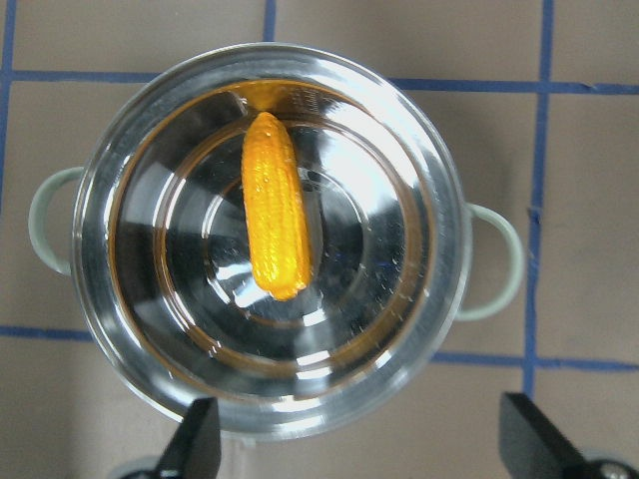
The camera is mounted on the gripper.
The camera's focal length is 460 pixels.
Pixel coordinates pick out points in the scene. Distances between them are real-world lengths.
Can you estimate how far the spot at pixel <5, 346> is from the spot at pixel <151, 46>? Tell me briefly. ~12.1 inches
in the picture how much farther away the spot at pixel <151, 46> is than the spot at pixel <222, 340>
Tell me briefly. Something like 2.8 inches.
Checking: how far is the spot at pixel <273, 161> from my camera right now? Tell me briefly. The camera is 12.5 inches from the spot at pixel <273, 161>.
Please report the distance between the lens and the spot at pixel <538, 303>. Tell me briefly. Maybe 15.4 inches.
Estimate how far from the lens the spot at pixel <227, 155> is. Tell me briefly. Depth: 13.8 inches.
